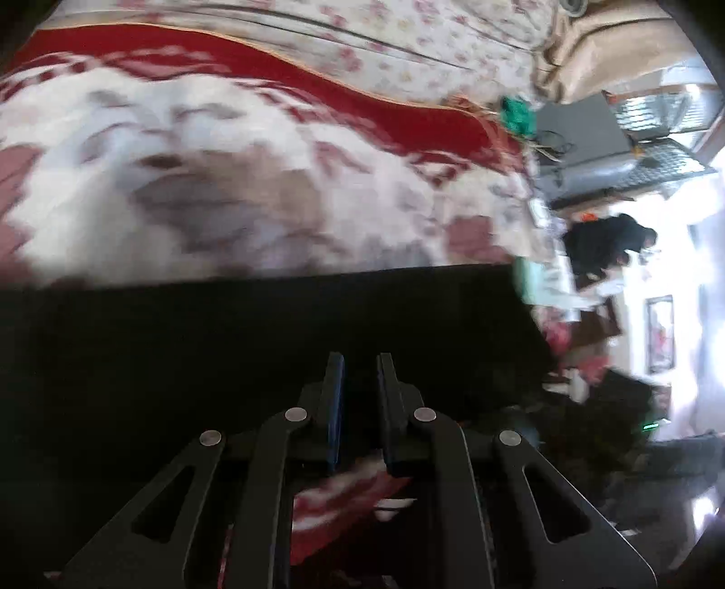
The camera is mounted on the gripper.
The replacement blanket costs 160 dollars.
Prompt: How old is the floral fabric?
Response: I can't tell the fabric's age from this photo.

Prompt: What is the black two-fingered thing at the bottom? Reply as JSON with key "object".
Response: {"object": "gripper"}

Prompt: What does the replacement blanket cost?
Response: 160 dollars

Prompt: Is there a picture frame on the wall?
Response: Yes, a framed picture hangs on the wall at the right.

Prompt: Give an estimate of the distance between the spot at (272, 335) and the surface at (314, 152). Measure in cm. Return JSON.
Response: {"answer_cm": 15.2}

